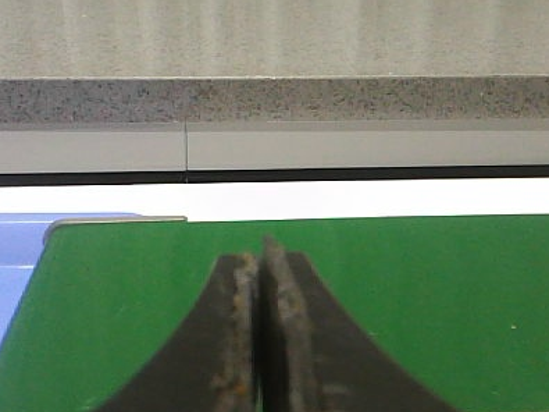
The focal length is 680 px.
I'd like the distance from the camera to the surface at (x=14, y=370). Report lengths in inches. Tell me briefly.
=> The surface at (x=14, y=370) is at a depth of 11.3 in.
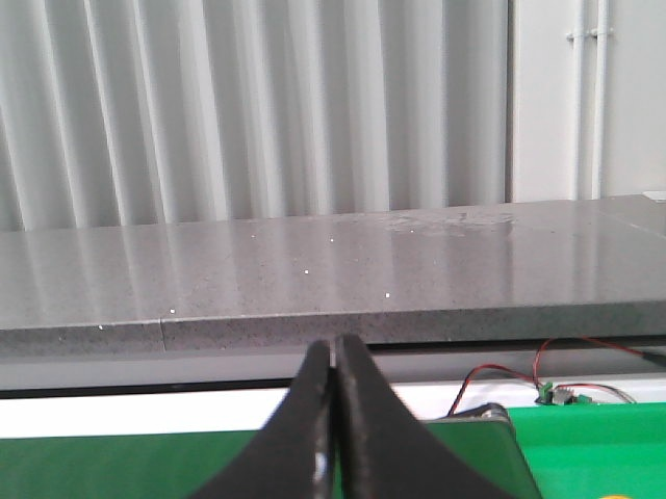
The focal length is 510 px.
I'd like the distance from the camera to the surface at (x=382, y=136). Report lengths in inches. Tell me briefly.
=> The surface at (x=382, y=136) is at a depth of 40.2 in.
